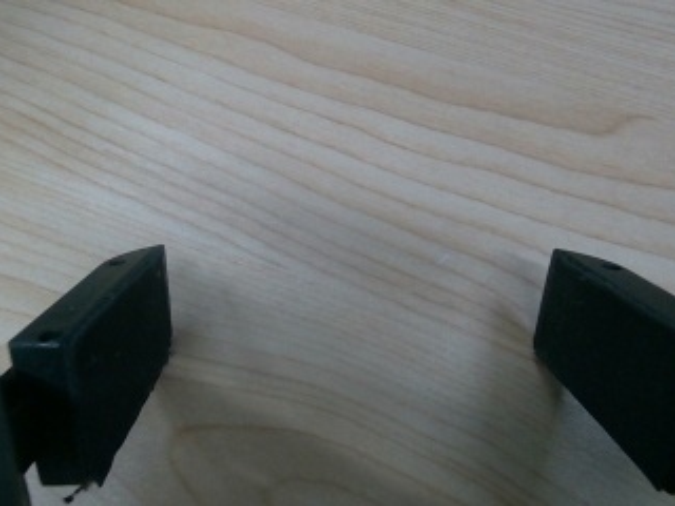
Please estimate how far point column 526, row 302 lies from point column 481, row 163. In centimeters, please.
~4.1 cm
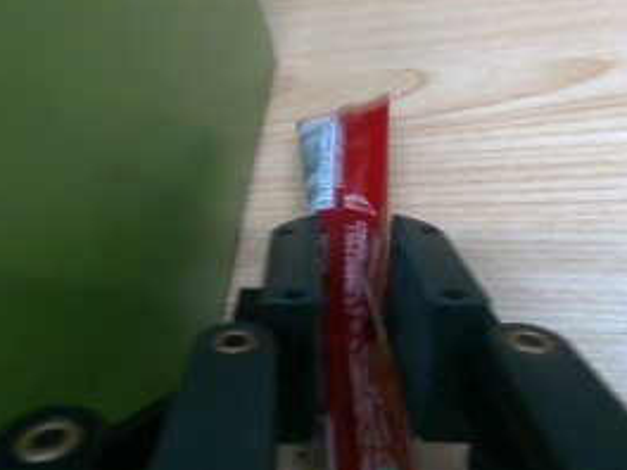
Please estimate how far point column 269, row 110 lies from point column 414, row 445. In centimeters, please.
~11.1 cm
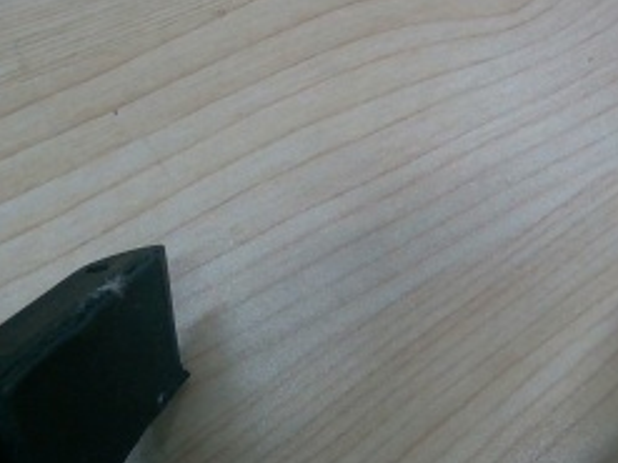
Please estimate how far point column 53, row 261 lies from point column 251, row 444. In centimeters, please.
~5.5 cm
